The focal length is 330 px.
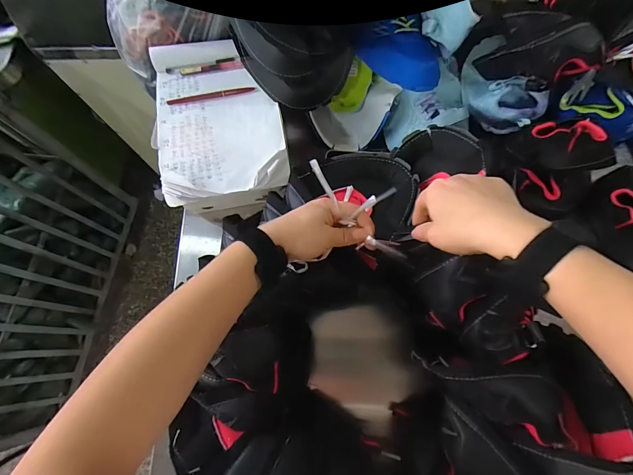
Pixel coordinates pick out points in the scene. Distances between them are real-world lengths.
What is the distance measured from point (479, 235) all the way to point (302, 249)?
0.511 feet

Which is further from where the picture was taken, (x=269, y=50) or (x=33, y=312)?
(x=33, y=312)

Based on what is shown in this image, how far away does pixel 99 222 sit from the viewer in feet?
3.480

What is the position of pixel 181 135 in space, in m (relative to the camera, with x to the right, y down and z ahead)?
(-0.208, -0.157, 0.505)

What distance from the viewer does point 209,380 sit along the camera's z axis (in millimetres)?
374

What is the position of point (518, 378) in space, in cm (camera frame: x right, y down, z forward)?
(21.1, 14.7, 34.2)

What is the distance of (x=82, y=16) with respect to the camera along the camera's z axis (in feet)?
2.685

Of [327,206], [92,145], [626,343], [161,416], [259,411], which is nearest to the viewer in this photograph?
[626,343]

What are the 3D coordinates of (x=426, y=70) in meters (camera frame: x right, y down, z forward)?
(0.173, -0.263, 0.515)

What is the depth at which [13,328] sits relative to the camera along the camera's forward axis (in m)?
0.850

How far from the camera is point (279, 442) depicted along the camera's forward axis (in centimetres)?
37.7

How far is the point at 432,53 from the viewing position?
0.527 m

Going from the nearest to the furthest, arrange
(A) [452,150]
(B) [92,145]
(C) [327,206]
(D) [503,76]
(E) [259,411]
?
(C) [327,206], (E) [259,411], (A) [452,150], (D) [503,76], (B) [92,145]

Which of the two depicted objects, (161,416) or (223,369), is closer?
(161,416)

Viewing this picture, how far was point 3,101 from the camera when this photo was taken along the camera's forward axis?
719 millimetres

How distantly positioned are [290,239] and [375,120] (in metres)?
0.350

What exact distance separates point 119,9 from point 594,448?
897 millimetres

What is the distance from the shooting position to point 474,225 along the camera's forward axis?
10.11 inches

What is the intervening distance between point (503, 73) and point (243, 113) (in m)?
0.413

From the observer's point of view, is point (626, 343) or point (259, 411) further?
point (259, 411)

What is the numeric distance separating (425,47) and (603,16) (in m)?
0.231

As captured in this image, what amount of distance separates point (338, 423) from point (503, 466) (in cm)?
17.6

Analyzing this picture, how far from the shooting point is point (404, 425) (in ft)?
1.431
